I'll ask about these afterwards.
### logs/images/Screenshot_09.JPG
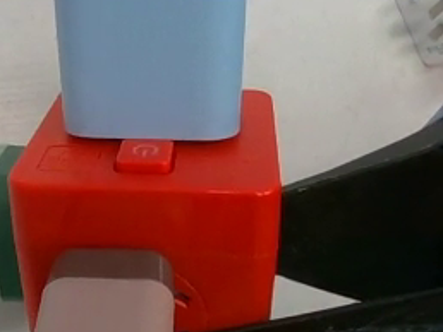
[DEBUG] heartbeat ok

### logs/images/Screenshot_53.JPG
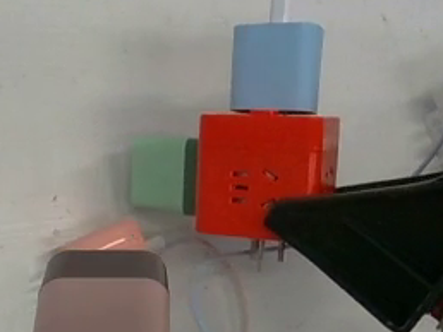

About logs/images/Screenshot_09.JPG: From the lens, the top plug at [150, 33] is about 13.9 cm away.
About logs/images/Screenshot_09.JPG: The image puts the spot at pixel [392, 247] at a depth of 20.9 cm.
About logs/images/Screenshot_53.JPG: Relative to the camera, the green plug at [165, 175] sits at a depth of 36.7 cm.
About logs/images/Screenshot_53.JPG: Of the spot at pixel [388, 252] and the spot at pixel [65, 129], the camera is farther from the spot at pixel [65, 129].
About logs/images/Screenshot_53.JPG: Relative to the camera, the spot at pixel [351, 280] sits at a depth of 29.7 cm.
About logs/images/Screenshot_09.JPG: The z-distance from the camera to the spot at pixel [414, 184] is 20.0 cm.
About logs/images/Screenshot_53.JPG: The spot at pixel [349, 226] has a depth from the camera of 29.7 cm.
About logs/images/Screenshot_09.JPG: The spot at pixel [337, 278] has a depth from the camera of 21.5 cm.
